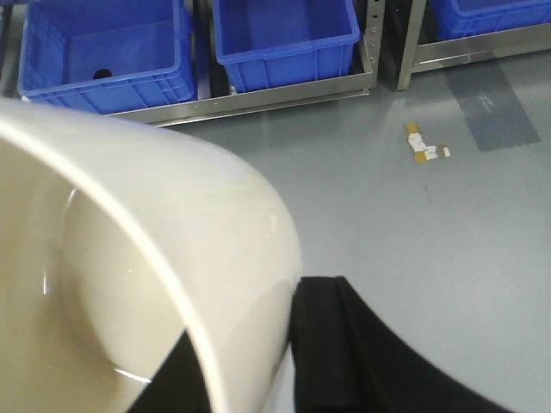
Input: Give me the depth of the surface at column 182, row 84. Tell me briefly.
Output: 120.4 centimeters or so.
Input: Depth of the surface at column 338, row 239 from the viewer? Tell me briefly.
Output: 117.3 centimeters.
Input: Give the depth of the surface at column 37, row 384 relative to the camera. Tell me briefly.
Output: About 17.6 centimeters from the camera.
Input: Where along the depth axis is the surface at column 516, row 274, counting from the camera? Tell me briefly.
Output: 106.3 centimeters.
Input: How much distance lies between the surface at column 349, row 132 and the surface at column 516, row 274, point to point? Tell me briefly.
Output: I'd say 59.4 centimeters.
